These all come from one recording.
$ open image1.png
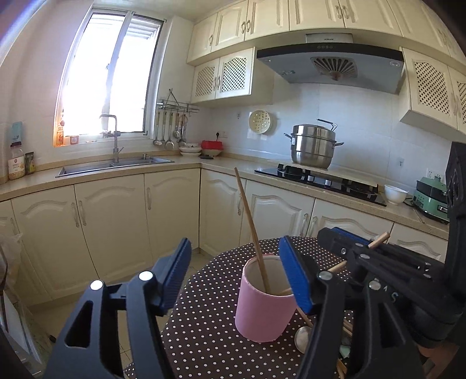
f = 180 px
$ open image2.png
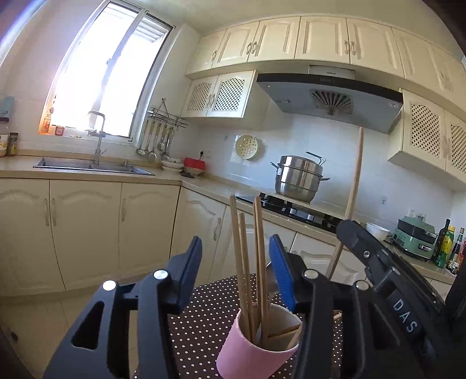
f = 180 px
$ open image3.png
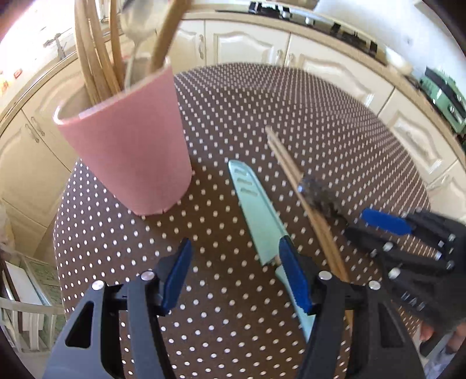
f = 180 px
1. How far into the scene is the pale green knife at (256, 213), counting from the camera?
157 millimetres
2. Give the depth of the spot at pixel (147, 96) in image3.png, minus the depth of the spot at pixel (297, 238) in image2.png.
-675 millimetres
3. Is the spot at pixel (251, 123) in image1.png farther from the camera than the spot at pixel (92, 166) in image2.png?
Yes
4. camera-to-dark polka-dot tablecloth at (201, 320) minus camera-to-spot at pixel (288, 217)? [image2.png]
-584 millimetres
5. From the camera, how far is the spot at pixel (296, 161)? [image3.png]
189 millimetres
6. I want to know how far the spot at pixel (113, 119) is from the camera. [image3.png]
64 millimetres
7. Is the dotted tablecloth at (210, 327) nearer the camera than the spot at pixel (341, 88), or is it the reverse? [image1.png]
The dotted tablecloth at (210, 327)
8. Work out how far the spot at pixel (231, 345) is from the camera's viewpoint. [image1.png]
186 millimetres
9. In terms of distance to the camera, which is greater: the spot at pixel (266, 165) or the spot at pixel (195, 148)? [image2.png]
The spot at pixel (195, 148)
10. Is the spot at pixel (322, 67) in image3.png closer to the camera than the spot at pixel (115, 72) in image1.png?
Yes
